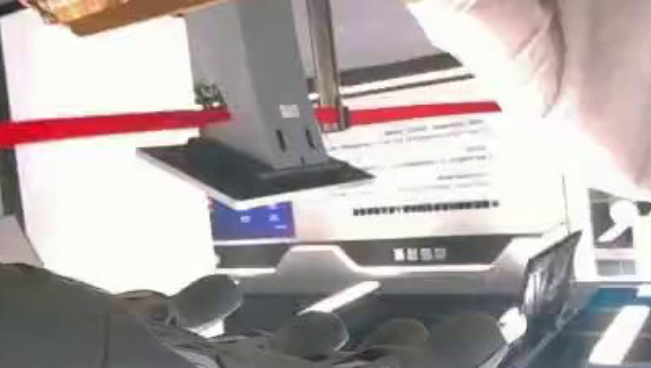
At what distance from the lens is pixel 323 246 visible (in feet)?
24.829

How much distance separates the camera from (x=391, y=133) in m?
7.678

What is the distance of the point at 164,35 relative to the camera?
4195mm

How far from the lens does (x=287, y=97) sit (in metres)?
1.595

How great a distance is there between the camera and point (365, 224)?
25.182 feet

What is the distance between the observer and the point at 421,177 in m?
7.533
